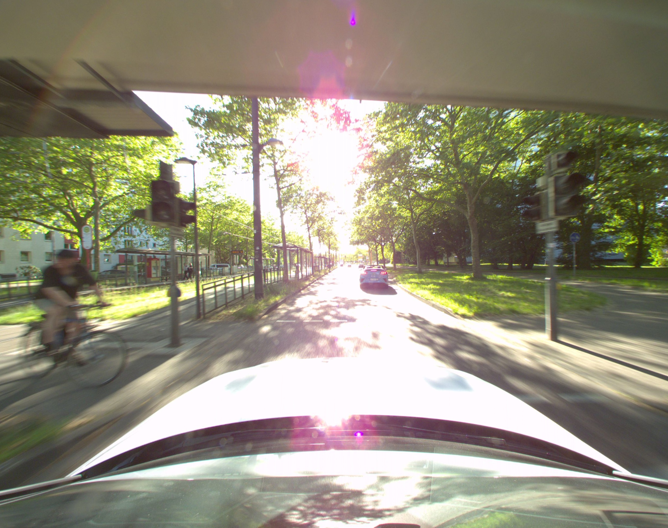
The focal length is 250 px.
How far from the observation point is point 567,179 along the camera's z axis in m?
4.60

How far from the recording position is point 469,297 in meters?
9.33

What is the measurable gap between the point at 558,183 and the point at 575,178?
0.99 ft

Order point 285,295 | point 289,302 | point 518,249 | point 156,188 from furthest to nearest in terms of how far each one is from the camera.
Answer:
point 518,249, point 285,295, point 289,302, point 156,188

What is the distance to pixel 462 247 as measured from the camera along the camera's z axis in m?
30.4

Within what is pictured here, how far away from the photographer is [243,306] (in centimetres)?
747

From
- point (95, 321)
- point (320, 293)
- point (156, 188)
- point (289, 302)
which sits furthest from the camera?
point (320, 293)

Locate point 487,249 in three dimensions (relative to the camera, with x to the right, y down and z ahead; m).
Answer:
(17.71, -1.47, 29.69)

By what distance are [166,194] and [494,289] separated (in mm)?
12122

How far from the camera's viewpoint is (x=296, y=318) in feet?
23.3

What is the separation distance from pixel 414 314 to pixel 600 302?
19.4 feet

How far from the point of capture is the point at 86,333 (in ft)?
11.3

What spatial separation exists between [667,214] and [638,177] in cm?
891

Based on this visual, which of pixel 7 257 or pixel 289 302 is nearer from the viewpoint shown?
pixel 289 302

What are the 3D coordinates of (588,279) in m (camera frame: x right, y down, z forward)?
(13.95, 0.91, 13.94)

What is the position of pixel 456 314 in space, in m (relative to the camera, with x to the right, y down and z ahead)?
(3.40, 1.47, 7.21)

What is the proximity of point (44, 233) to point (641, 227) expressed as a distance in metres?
65.2

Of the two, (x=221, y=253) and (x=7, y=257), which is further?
(x=221, y=253)

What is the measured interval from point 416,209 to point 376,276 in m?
18.4

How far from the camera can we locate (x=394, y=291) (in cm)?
1364

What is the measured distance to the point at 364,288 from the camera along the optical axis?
15205mm

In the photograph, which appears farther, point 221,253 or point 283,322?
point 221,253

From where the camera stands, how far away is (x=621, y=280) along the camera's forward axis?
12360mm
